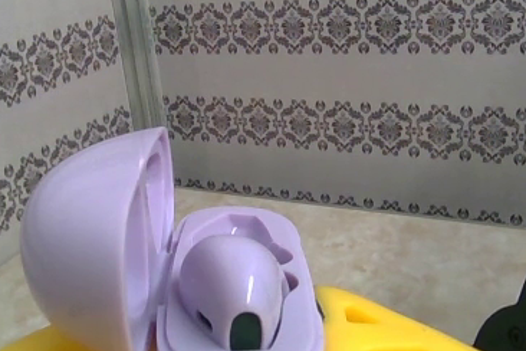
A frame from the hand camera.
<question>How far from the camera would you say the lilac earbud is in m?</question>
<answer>0.066 m</answer>
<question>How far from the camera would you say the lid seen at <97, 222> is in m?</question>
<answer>0.064 m</answer>
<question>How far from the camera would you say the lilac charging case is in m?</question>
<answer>0.062 m</answer>
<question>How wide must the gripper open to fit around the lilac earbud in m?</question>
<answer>0.013 m</answer>
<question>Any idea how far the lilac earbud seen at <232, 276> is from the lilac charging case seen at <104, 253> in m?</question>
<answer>0.015 m</answer>
